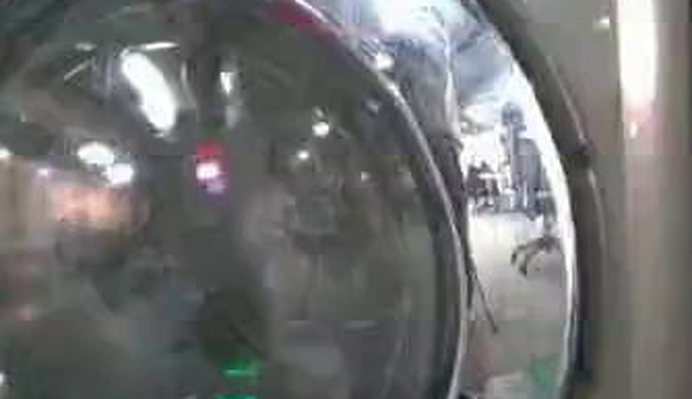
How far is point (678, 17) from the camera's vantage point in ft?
1.384

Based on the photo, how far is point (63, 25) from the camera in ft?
1.585

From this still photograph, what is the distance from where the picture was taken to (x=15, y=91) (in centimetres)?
50.4

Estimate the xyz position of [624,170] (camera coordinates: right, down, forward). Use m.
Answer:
(0.162, -0.016, 0.408)

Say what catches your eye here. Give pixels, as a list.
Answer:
- door (172, 209)

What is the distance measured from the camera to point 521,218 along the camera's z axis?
1.357 feet

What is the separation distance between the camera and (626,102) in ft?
1.330

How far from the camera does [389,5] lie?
416mm

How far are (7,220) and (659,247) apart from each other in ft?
1.547

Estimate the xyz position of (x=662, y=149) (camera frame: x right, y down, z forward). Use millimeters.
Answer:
(187, -29, 416)

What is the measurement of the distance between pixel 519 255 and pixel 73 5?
348mm

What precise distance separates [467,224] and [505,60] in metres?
0.099

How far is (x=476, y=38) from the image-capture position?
0.411m

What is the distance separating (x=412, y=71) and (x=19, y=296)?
0.361m

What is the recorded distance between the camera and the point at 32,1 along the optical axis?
46.8 centimetres
